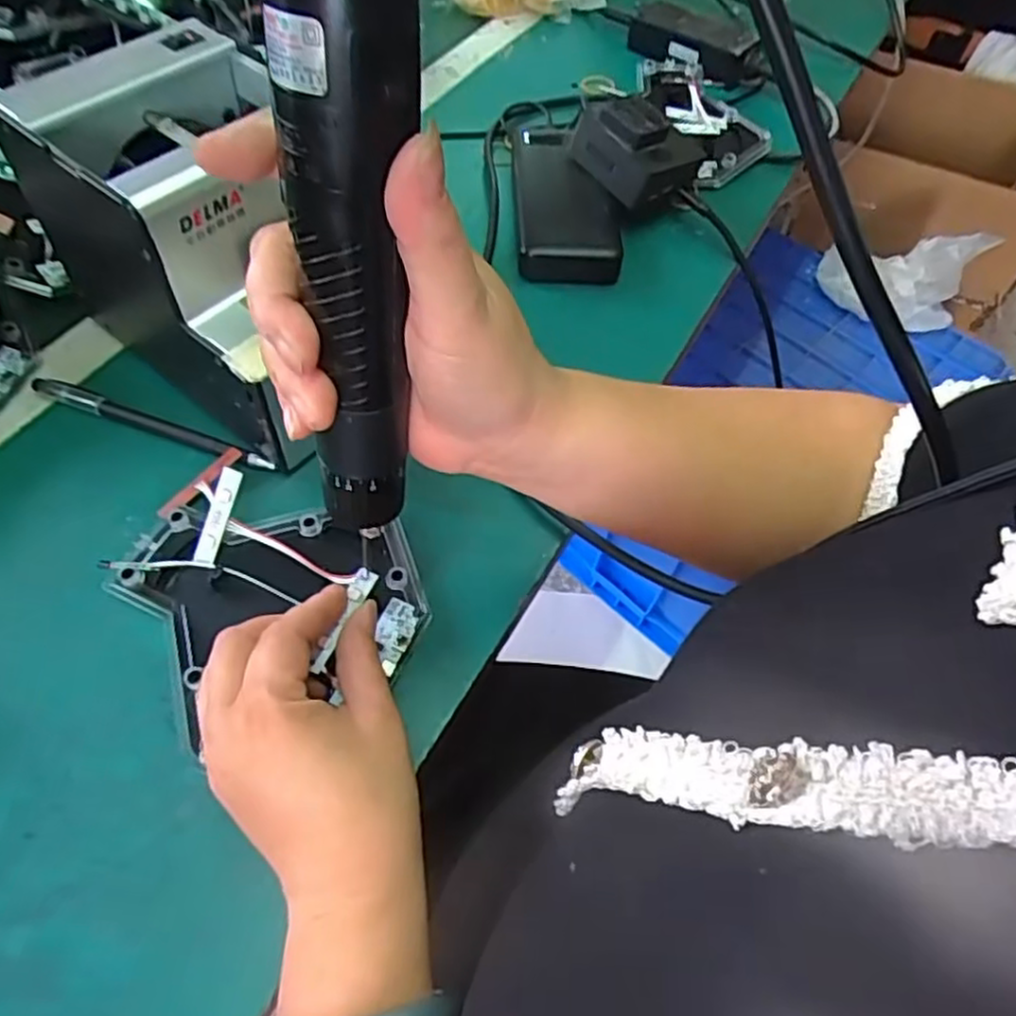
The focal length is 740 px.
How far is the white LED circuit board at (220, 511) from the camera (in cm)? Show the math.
Opposite edges: (226, 467), (195, 564)
Real span across the view: about 5.2 cm
Span in pixels = sqrt((226 - 195)^2 + (564 - 467)^2) = 102 px
Distance = focal length * real span / span in pixels = 740 * 5.2 / 102 = 37.7 cm
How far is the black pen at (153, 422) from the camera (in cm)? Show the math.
Opposite edges: (31, 382), (272, 464)
Real span across the view: about 15.0 cm
Span in pixels = sqrt((272 - 31)^2 + (464 - 382)^2) = 255 px
Distance = focal length * real span / span in pixels = 740 * 15.0 / 255 = 43.5 cm
